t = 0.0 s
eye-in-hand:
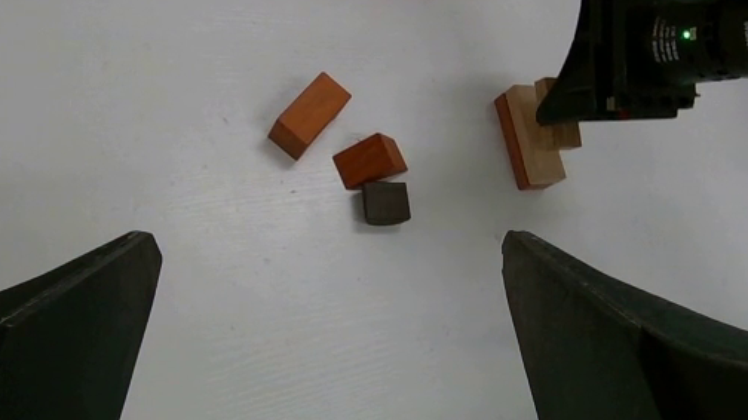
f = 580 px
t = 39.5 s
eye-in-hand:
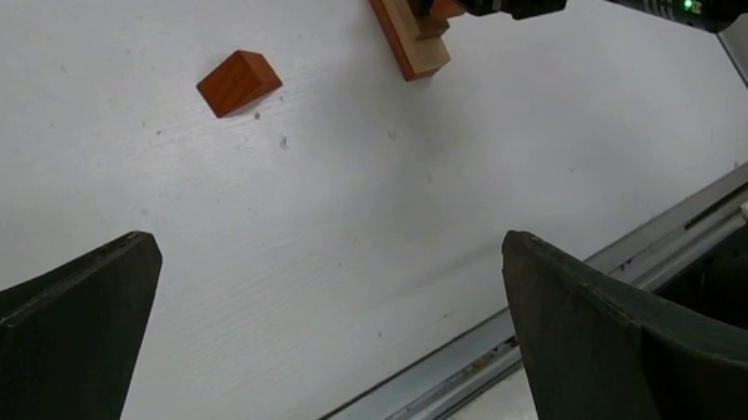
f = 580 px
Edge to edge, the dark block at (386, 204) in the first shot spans 38 millimeters.
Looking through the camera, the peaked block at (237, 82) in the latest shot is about 403 millimeters away.
